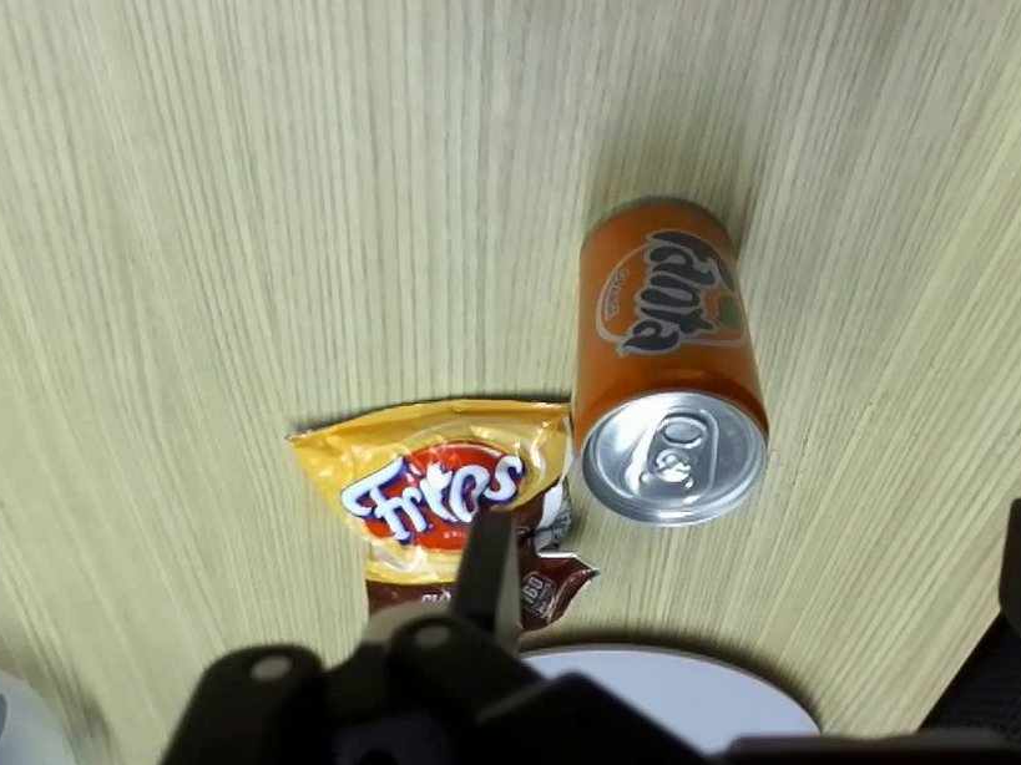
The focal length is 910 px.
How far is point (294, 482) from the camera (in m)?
0.42
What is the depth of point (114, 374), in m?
0.38
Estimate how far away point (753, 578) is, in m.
0.46
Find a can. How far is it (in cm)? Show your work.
Position in the image: (666, 406)
Edges: (577, 376), (750, 347)
Apparent size = sqrt((750 - 577)^2 + (376 - 347)^2) = 175 px
True size ≈ 5.2 cm
Depth = focal length * true size / apparent size = 910 * 5.2 / 175 = 27.0 cm
